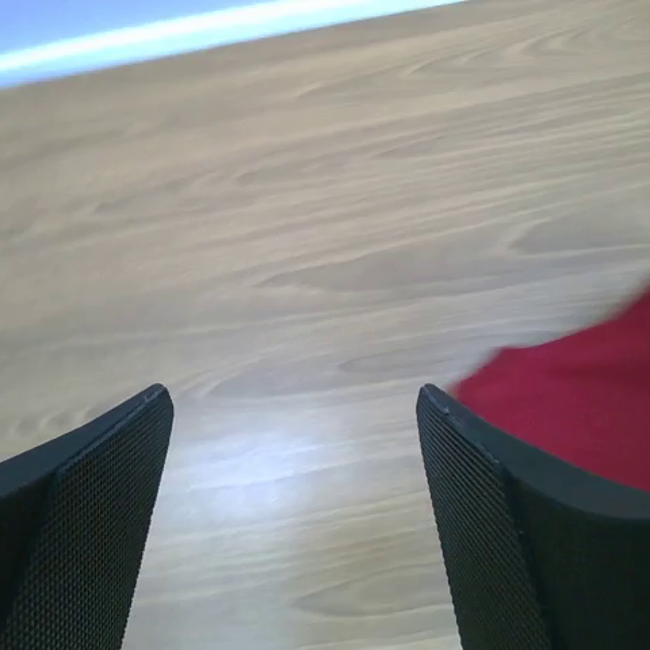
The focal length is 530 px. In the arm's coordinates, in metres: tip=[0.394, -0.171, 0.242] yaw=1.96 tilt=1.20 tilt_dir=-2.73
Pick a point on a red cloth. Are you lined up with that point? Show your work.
Red cloth: pixel (633, 398)
Spot straight below the gripper: (327, 463)
Offset right in the picture ≈ 0.202 m
Offset up in the picture ≈ 0.036 m
Picture right, in the arm's axes = (cos(yaw), sin(yaw)) = (cos(1.96), sin(1.96)) = (-0.379, 0.925)
Picture up, in the arm's axes = (-sin(yaw), cos(yaw)) = (-0.925, -0.379)
Move = offset right · picture right + offset up · picture up = 0.202 · (-0.379, 0.925) + 0.036 · (-0.925, -0.379) = (-0.110, 0.173) m
New position = tip + move = (0.394, -0.171) + (-0.110, 0.173) = (0.284, 0.002) m
Distance to move = √((-0.110)² + 0.173²) = 0.205 m
Lined up (within 0.02 m)? 0.205 ≥ 0.02, so no
